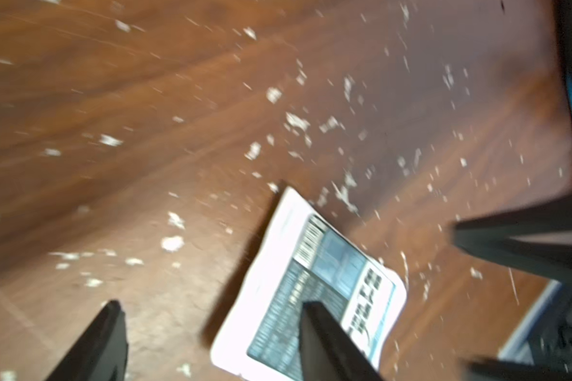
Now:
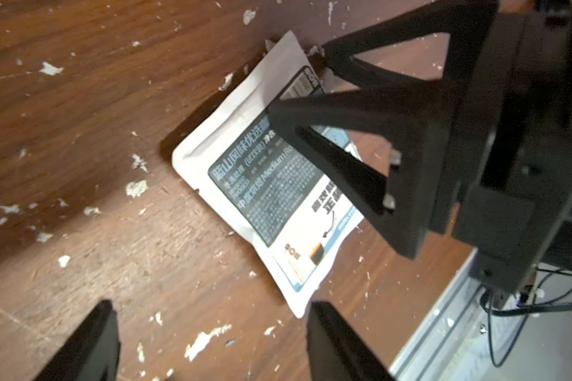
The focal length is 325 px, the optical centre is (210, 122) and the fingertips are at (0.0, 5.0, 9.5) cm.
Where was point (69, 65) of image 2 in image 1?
[126, 137]
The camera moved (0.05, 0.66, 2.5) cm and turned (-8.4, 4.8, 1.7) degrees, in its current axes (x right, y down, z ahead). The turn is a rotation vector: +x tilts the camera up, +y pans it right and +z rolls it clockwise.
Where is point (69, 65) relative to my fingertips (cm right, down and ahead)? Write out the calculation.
Same point in image 1: (126, 137)
Lens distortion: small, but non-square pixels can throw off triangulation
Depth ≈ 12.5 cm
Right of the camera = (x − centre x) × depth ÷ focal length = (69 − 210) × 12.5 ÷ 325 = -5.4 cm
Down from the camera = (y − centre y) × depth ÷ focal length = (65 − 122) × 12.5 ÷ 325 = -2.2 cm
From the fingertips = (right, down, depth) − fingertips = (-5.4, -2.2, 12.5) − (0.0, 5.0, 9.5) = (-5.4, -7.2, 3.0) cm
Between the fingers? no
